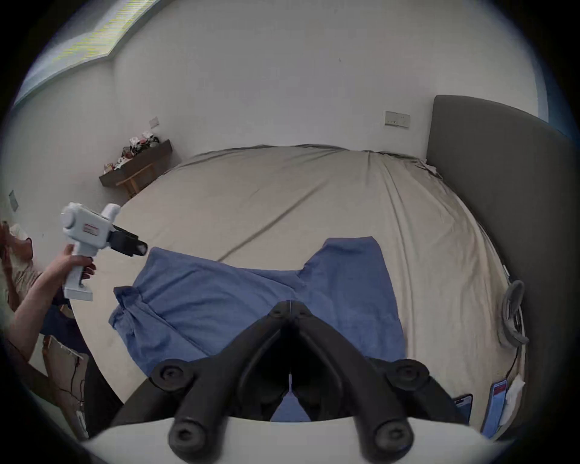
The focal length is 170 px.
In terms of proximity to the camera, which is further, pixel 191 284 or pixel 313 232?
pixel 313 232

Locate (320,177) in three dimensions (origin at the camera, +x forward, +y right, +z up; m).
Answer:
(0.708, 0.133, 0.237)

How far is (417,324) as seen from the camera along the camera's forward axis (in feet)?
0.778

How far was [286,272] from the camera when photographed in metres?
0.362

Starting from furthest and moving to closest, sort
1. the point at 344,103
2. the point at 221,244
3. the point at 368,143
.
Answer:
the point at 368,143
the point at 344,103
the point at 221,244

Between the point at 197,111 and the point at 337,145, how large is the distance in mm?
1183

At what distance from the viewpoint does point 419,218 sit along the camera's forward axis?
0.460 m

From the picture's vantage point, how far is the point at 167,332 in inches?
10.16

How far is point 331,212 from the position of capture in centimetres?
51.8

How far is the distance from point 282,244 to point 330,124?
0.978 meters

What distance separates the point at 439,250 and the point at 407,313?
0.236 metres

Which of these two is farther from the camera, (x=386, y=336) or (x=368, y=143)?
(x=368, y=143)

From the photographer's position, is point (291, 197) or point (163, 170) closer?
point (291, 197)

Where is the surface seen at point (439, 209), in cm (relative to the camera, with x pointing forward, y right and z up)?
(48.5, 56.7, 8.6)

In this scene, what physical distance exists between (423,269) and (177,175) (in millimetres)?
1379

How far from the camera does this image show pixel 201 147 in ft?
4.339

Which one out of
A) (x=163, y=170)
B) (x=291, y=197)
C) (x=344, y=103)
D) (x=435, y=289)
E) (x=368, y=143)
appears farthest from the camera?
(x=163, y=170)

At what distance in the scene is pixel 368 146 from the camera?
1.013 m

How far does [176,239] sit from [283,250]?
35.8cm

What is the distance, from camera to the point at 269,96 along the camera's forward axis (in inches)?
36.83

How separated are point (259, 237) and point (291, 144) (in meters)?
0.963

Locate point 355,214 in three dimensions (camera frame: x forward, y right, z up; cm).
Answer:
(50.0, 20.1, 5.5)

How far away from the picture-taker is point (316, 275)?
13.68 inches
